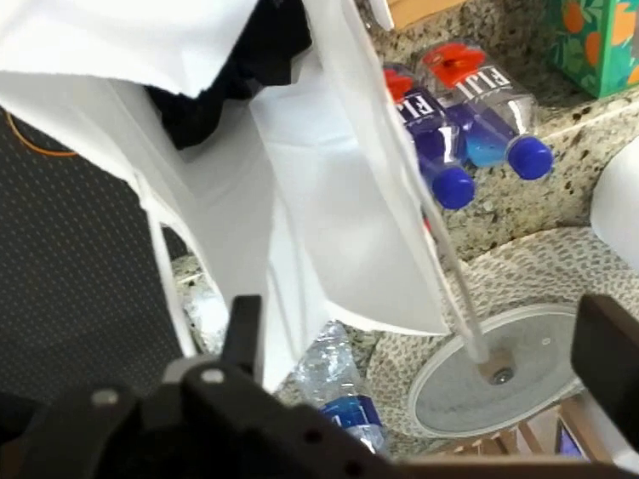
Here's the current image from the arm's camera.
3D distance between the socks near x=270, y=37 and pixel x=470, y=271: 31 cm
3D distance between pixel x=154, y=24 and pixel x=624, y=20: 47 cm
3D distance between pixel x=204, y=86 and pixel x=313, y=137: 24 cm
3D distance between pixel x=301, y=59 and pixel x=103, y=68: 30 cm
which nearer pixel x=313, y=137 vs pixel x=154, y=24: pixel x=154, y=24
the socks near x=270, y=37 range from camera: 46 cm
